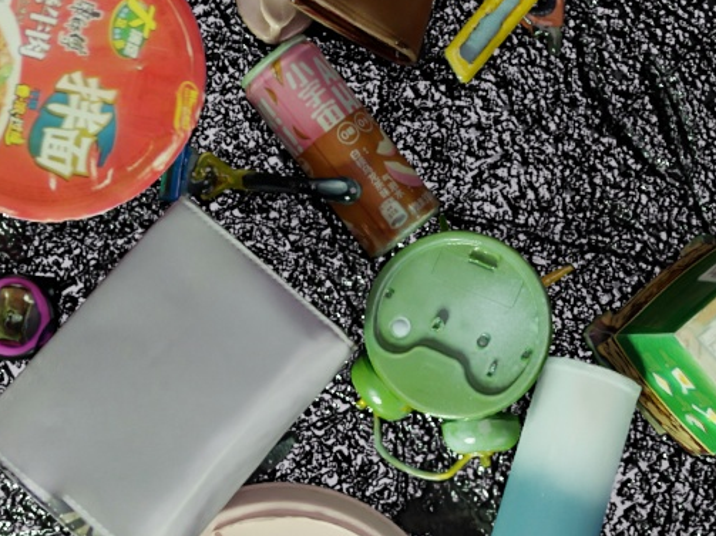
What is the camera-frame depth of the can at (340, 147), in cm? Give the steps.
Opposite edges: (268, 53), (410, 237)
True size across the line of sight ≈ 15.2 cm
Size in the image = sqrt((410 - 268)^2 + (237 - 53)^2) = 232 px
Focal length ≈ 1310 px
Depth = focal length * true size / size in the image = 1310 * 15.2 / 232 = 85.8 cm
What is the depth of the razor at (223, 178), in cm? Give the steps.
Opposite edges: (161, 184), (359, 186)
True size across the line of sight ≈ 12.9 cm
Size in the image = sqrt((359 - 161)^2 + (186 - 184)^2) = 198 px
Depth = focal length * true size / size in the image = 1310 * 12.9 / 198 = 85.3 cm
